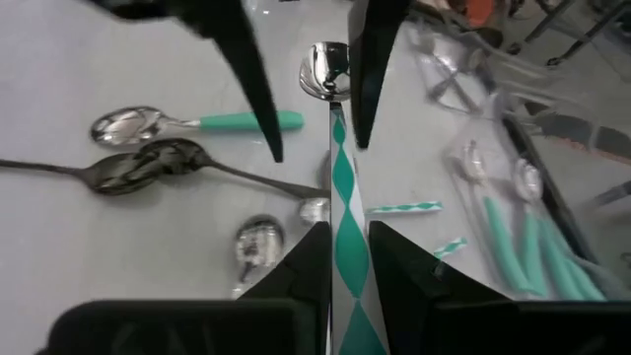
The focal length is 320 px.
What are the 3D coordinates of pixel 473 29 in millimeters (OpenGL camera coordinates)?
(320, 309, -652)

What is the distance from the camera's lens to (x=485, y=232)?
36.5cm

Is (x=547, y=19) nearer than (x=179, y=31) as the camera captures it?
No

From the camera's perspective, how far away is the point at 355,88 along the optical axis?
0.147 metres

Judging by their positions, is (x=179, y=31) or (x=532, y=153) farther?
(x=532, y=153)

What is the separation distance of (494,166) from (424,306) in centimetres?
44.7

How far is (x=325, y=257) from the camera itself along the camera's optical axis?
3.04 inches

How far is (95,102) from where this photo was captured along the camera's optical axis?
0.275 meters

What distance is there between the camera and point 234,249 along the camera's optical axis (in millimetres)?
249

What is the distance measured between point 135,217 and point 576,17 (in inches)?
180.49

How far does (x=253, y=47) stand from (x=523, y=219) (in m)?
0.402

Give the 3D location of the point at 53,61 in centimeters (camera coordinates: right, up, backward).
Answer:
(-23.6, 10.5, -28.1)

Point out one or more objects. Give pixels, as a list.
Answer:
- spoon (335,177)

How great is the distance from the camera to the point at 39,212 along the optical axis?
8.41 inches

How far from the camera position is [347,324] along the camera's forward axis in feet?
0.273

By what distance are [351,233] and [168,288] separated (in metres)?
0.173

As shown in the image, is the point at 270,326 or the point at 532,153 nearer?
the point at 270,326

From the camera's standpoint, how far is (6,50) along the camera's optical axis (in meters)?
0.270
